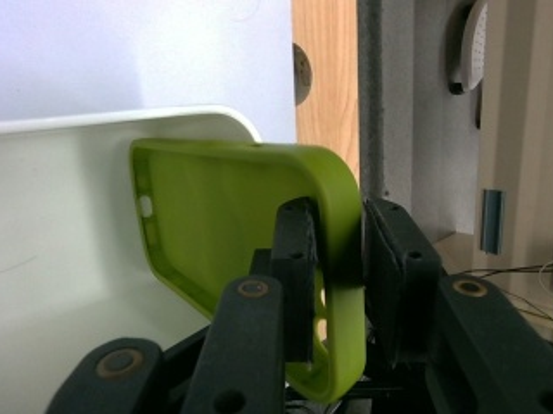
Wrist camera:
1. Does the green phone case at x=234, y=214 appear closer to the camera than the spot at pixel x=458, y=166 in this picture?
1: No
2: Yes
2: Yes
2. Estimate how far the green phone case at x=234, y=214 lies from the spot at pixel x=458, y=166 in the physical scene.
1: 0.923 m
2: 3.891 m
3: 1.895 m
3: 1.895 m
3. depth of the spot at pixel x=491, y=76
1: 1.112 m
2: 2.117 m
1: 1.112 m
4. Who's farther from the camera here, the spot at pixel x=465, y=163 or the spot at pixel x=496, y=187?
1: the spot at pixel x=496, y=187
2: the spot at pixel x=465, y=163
2: the spot at pixel x=465, y=163
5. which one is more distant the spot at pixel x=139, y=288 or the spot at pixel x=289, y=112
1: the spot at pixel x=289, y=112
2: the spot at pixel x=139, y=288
1: the spot at pixel x=289, y=112
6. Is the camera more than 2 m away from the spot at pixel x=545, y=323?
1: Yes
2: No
2: No
